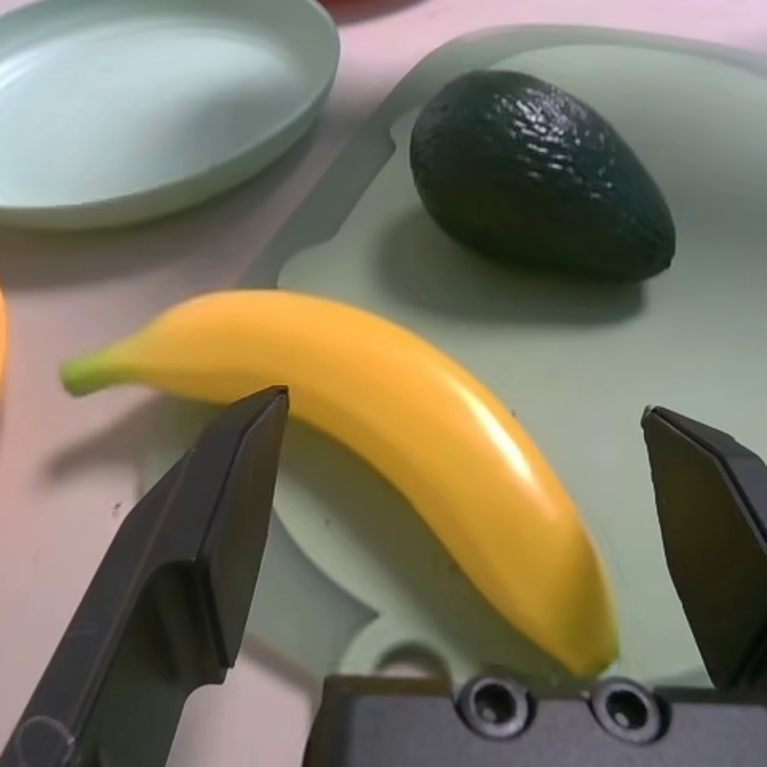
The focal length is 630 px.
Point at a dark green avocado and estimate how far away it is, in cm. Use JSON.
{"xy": [529, 179], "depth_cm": 20.2}
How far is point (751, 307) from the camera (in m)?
0.215
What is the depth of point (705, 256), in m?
0.231
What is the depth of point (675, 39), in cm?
33.1
